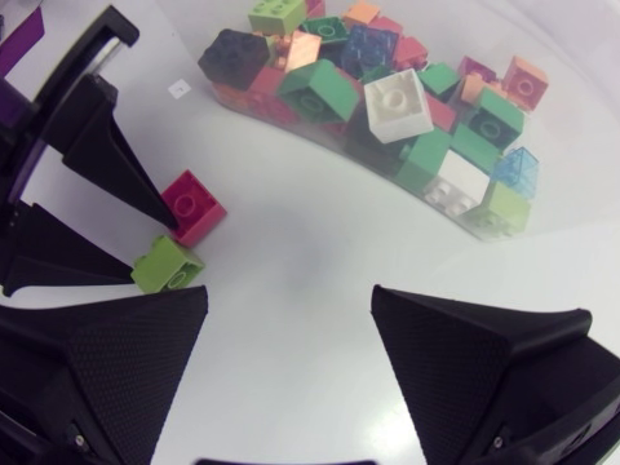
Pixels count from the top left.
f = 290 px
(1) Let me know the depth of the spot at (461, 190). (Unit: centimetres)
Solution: 14.8 centimetres
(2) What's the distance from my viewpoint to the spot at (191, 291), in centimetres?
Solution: 9.4 centimetres
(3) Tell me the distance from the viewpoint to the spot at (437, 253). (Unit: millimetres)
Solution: 176 millimetres
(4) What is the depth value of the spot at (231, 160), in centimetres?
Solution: 18.6 centimetres
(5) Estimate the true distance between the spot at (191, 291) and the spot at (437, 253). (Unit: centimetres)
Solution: 14.7 centimetres
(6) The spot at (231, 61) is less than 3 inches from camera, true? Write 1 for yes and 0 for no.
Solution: 0
